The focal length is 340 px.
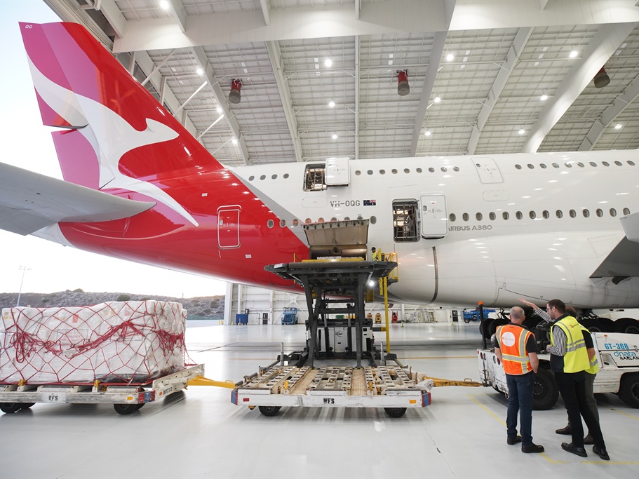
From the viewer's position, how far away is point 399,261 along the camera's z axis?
888 centimetres

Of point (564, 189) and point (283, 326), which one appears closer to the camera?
point (564, 189)

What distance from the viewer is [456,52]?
16091 mm

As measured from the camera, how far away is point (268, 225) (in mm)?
8978

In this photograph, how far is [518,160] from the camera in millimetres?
9516

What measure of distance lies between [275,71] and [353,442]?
16.3 m

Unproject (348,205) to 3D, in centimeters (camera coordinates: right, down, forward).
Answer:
(80, -90, 914)

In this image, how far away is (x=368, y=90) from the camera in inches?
723

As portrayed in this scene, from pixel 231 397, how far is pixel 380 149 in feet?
69.0

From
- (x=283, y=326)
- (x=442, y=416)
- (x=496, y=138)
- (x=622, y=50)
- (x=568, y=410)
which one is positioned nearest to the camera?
(x=568, y=410)

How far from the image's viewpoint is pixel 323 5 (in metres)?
13.7

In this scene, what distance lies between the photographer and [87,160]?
9.70 meters

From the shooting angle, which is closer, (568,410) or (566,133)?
(568,410)

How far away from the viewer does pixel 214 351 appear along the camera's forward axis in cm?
1103

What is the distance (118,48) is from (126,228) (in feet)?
33.2

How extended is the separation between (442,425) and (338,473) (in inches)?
64.5

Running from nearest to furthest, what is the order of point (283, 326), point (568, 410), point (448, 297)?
1. point (568, 410)
2. point (448, 297)
3. point (283, 326)

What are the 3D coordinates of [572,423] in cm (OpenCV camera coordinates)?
(240, 174, 319)

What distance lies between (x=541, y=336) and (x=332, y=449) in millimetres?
5175

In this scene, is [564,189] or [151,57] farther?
[151,57]

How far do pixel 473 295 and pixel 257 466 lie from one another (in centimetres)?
701

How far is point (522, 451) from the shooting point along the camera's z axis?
10.4ft

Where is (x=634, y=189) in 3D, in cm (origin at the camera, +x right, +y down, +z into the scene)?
(833, -133, 885)
